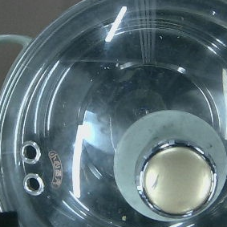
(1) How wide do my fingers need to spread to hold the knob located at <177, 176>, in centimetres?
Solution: 3.9 centimetres.
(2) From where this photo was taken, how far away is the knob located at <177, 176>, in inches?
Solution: 8.0 inches.
